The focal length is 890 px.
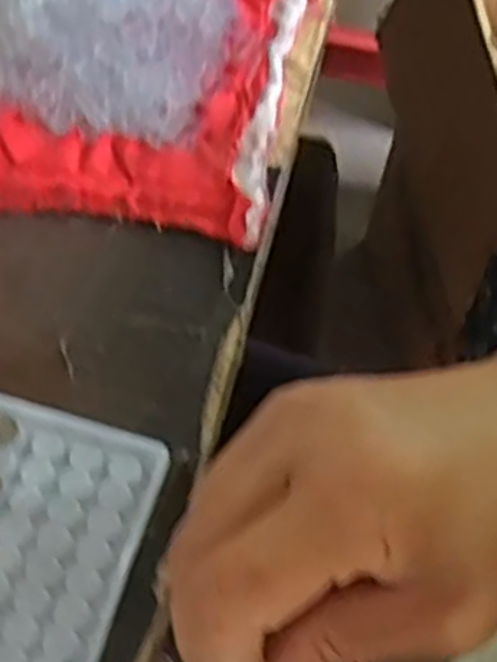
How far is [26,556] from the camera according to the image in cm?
32.4

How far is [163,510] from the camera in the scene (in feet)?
1.110

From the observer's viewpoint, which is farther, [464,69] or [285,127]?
[464,69]

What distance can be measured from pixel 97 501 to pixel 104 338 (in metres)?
0.072

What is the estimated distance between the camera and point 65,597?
31.9 centimetres

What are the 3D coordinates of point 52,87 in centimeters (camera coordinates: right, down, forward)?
(-8.9, -10.9, 41.4)

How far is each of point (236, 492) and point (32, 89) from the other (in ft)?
0.872

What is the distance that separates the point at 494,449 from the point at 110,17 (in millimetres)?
295

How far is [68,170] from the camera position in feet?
1.302

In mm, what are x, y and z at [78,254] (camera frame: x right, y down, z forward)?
(-74, -33, 389)

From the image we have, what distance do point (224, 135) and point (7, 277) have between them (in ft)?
0.379

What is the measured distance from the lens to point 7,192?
1.298 ft

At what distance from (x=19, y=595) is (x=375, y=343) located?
73.0 cm

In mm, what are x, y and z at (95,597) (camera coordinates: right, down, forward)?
(-57, 99, 320)

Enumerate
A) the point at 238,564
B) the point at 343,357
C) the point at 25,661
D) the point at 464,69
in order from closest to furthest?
1. the point at 238,564
2. the point at 25,661
3. the point at 464,69
4. the point at 343,357

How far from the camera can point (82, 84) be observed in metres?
0.415

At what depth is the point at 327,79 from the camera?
4.221 ft

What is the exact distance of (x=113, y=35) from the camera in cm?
42.4

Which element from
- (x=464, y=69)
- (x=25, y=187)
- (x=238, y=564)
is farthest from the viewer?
(x=464, y=69)

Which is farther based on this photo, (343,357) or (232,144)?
(343,357)

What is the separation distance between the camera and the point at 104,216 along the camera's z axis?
1.297ft

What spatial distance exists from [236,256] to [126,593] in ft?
0.494
